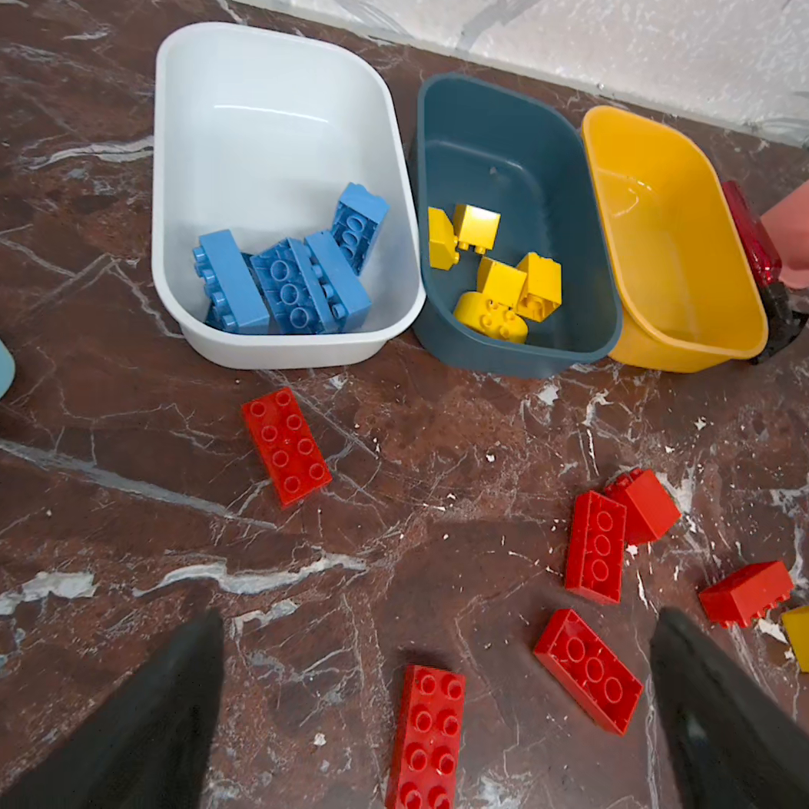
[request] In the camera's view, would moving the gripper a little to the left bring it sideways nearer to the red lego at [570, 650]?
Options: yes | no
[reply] no
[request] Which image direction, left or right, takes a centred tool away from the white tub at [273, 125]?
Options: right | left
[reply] right
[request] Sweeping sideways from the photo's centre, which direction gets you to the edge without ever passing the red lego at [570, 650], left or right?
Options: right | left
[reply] left
